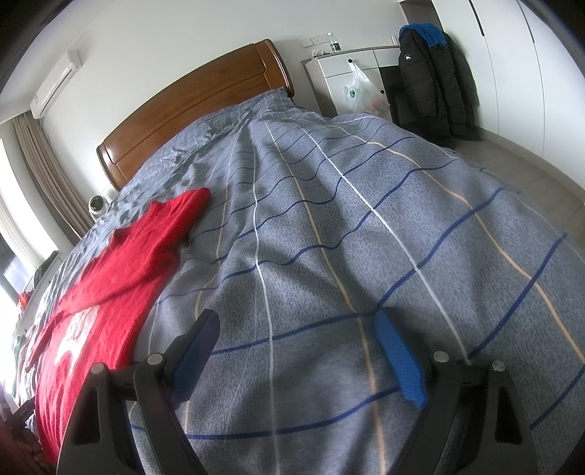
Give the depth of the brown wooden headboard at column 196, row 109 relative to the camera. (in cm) 129.3 cm
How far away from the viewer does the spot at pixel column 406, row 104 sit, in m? 1.218 m
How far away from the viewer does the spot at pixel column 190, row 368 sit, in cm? 7.1 cm
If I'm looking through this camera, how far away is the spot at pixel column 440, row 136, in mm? 1130 mm
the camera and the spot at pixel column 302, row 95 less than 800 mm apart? No
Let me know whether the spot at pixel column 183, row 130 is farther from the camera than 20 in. Yes
